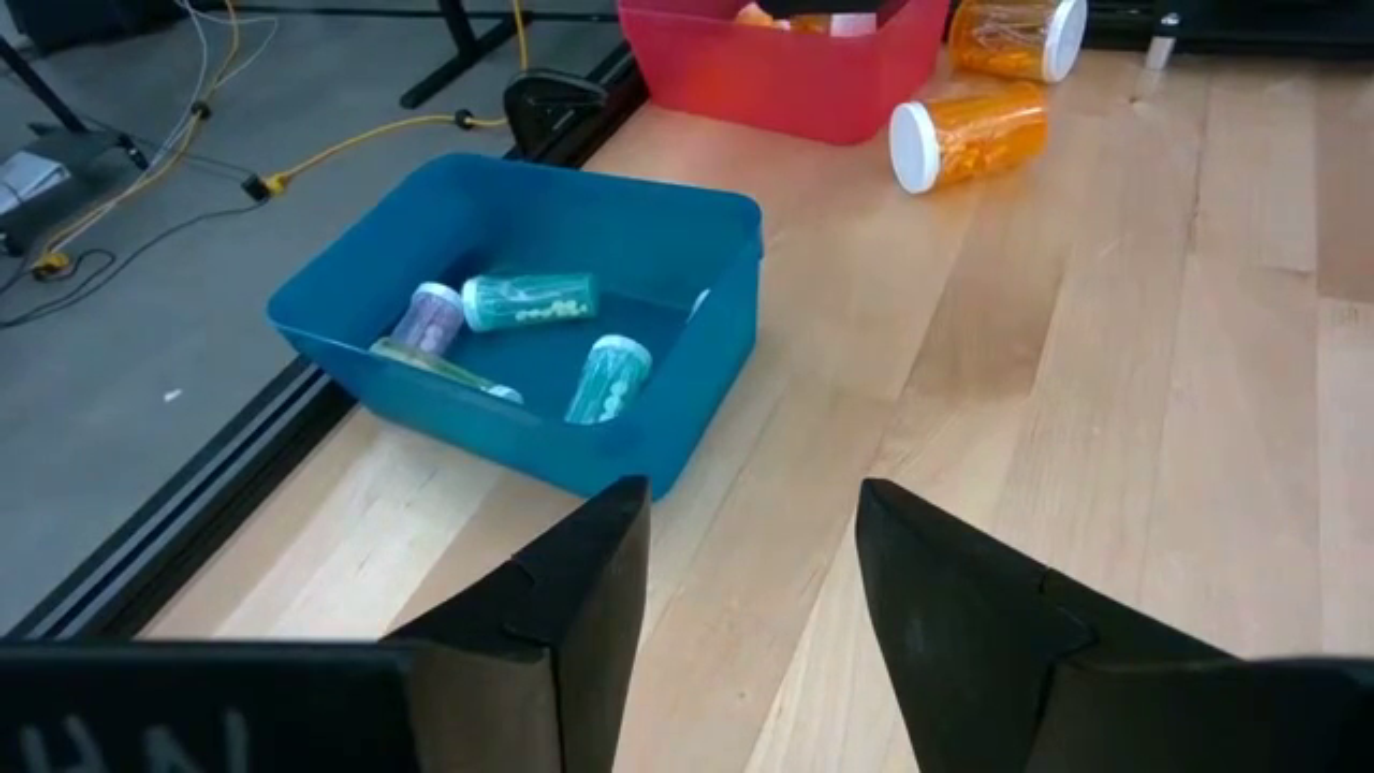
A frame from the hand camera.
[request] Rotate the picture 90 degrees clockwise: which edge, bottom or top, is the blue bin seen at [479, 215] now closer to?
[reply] Top
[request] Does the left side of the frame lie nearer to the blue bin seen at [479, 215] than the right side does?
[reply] Yes
